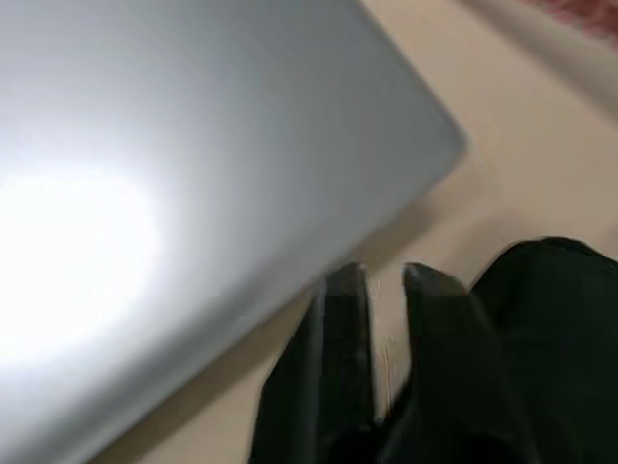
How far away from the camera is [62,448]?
120mm

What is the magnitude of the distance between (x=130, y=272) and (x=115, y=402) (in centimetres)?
3.3

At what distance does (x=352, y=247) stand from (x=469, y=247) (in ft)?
0.296

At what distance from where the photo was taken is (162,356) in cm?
13.5

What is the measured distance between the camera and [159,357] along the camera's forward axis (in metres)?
0.134

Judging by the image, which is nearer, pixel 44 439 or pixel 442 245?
pixel 44 439

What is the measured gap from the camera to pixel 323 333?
74mm

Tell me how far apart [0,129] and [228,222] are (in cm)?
6.6

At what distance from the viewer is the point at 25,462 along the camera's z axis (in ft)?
0.381

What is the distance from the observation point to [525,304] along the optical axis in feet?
0.592

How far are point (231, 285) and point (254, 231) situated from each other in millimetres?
18

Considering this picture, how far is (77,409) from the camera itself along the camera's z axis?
12.2 centimetres

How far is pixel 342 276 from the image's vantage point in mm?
90

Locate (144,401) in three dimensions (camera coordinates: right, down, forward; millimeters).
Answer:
(-43, 45, 132)

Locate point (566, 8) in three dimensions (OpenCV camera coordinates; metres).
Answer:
(0.183, -0.159, 0.335)

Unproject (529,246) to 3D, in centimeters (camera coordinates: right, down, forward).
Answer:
(9.3, 0.6, 20.2)

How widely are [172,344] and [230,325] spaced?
17mm

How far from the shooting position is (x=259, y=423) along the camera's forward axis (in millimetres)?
69
